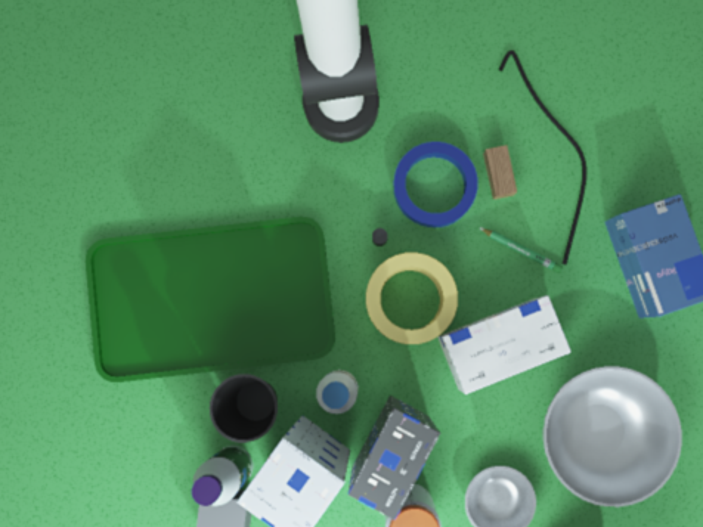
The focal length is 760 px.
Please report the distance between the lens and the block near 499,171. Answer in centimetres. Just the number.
93.3
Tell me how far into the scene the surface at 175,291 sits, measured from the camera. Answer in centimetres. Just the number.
95.1
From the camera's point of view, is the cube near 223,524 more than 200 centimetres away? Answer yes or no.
No.
